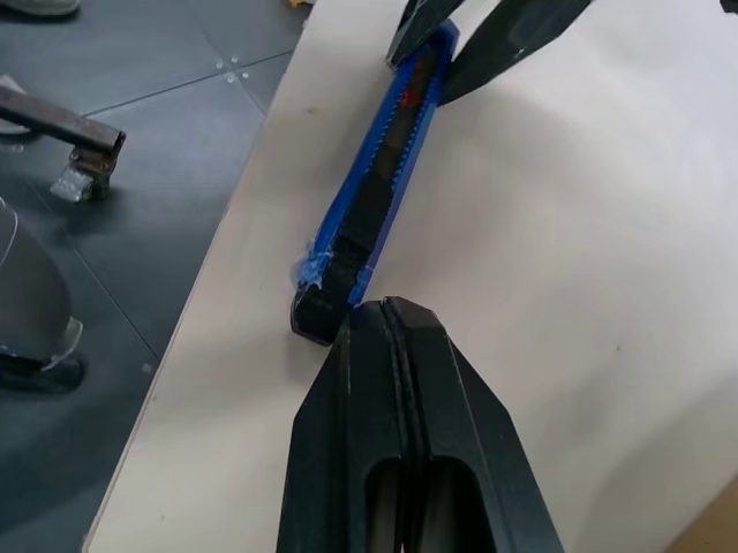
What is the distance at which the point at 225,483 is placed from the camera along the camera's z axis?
9.3 centimetres

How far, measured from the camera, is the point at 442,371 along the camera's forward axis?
2.64 inches

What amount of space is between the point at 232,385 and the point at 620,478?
0.370 ft

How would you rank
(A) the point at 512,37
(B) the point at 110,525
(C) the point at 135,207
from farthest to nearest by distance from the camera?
(C) the point at 135,207, (A) the point at 512,37, (B) the point at 110,525

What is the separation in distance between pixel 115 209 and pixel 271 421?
2.631ft

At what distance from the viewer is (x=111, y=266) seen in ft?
2.458

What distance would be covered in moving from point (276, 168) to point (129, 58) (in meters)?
0.932

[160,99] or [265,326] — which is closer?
[265,326]

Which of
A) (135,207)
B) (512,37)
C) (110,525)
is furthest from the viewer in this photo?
(135,207)

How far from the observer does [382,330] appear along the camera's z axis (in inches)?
3.03

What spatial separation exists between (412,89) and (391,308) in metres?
0.073

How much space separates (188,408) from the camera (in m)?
0.094

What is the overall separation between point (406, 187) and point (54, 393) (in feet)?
2.392

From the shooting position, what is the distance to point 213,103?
2.907ft

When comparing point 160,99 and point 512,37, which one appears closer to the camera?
point 512,37

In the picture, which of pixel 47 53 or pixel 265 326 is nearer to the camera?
pixel 265 326

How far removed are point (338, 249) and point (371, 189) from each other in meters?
0.020

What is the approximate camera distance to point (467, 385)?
0.068 metres

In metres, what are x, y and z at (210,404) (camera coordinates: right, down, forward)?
(-0.031, 0.027, 0.096)

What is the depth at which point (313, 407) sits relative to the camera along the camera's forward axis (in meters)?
0.065

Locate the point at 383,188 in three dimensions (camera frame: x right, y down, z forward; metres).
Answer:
(0.006, -0.022, 0.115)

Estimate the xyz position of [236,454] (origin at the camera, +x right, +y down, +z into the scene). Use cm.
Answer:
(-2.6, 3.8, 9.6)

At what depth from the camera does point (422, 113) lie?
12.7 centimetres
